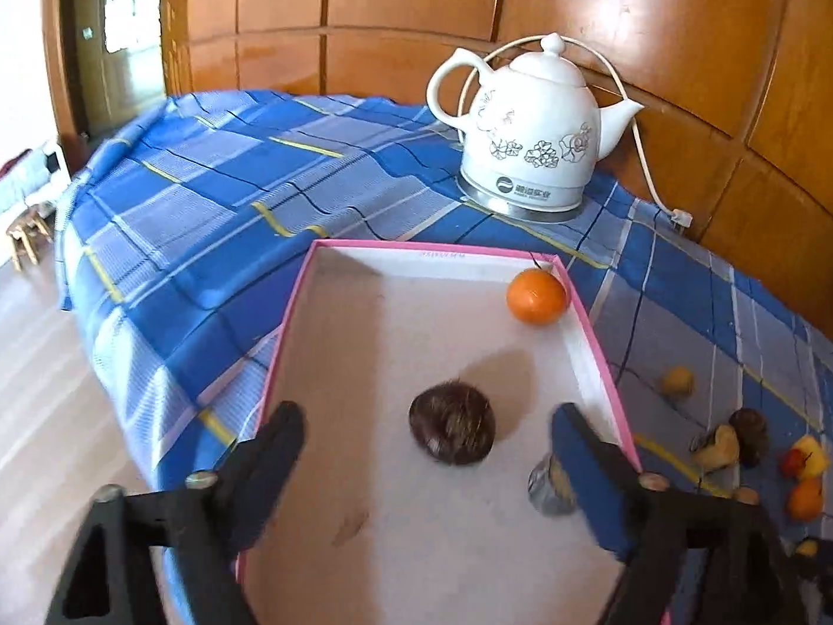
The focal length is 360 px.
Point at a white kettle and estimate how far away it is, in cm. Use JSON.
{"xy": [535, 129], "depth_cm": 30.4}
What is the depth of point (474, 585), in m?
0.13
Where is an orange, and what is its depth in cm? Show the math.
Location: (535, 297)
Endpoints: (515, 276), (557, 319)
Apparent span = √((557 − 515)² + (319 − 276)²) = 60 px
Real span ≈ 4.0 cm
Depth = focal length × real span ÷ apparent span = 360 × 4.0 ÷ 60 = 24.0 cm
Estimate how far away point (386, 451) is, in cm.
18.0
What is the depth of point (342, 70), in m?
0.62
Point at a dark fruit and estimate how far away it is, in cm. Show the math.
Location: (450, 417)
Endpoints: (415, 440), (491, 410)
Apparent span = √((491 − 415)² + (440 − 410)²) = 82 px
Real span ≈ 4.1 cm
Depth = focal length × real span ÷ apparent span = 360 × 4.1 ÷ 82 = 18.0 cm
